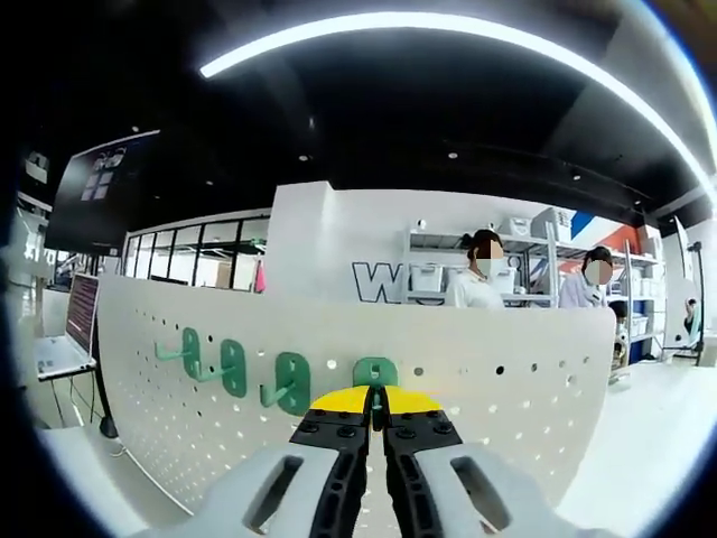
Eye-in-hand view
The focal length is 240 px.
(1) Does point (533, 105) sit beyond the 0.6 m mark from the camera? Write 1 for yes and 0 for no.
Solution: 1
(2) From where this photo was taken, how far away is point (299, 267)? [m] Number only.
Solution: 2.55
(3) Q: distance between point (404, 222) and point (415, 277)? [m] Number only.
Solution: 0.94
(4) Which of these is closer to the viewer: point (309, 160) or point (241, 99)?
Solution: point (241, 99)
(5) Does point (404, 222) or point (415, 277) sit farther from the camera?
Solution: point (404, 222)
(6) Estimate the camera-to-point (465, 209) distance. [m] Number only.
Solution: 2.61
